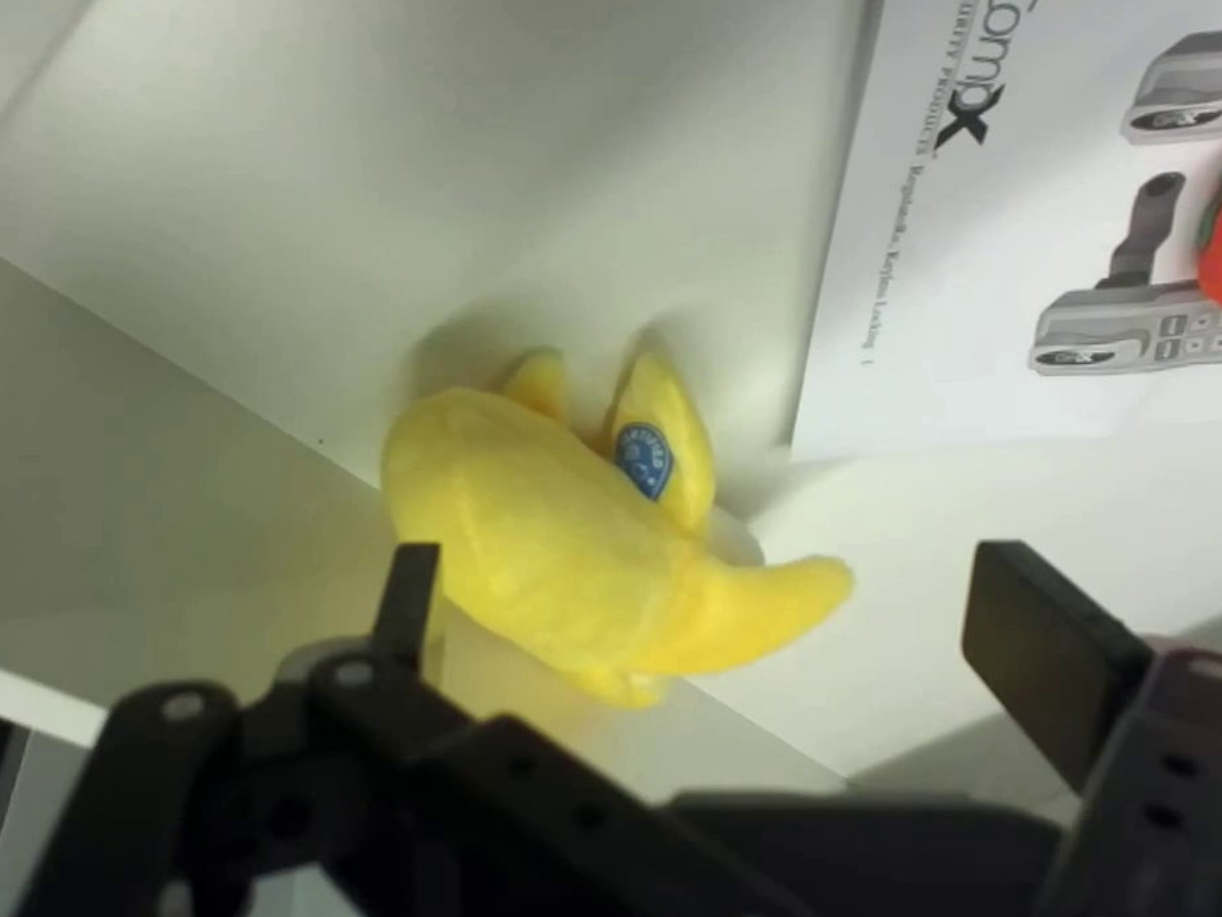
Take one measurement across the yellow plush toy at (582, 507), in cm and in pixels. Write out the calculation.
Physical span ~ 8.8 cm
Edges: (480, 391), (724, 670)
Span in the image = sqrt((724 - 480)**2 + (670 - 391)**2) = 371 px
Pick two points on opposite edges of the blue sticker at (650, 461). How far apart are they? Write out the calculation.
Physical span ~ 1.6 cm
Edges: (620, 431), (667, 478)
Span in the image = sqrt((667 - 620)**2 + (478 - 431)**2) = 66 px
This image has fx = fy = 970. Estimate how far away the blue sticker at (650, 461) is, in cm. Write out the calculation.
Distance = focal length * physical span / span in the image = 970 * 1.6 / 66 = 23.5 cm
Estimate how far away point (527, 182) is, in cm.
21.1
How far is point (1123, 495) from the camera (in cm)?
29.1
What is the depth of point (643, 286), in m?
0.231
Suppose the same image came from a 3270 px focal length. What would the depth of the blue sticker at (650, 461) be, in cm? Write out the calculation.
Distance = focal length * physical span / span in the image = 3270 * 1.6 / 66 = 79.3 cm
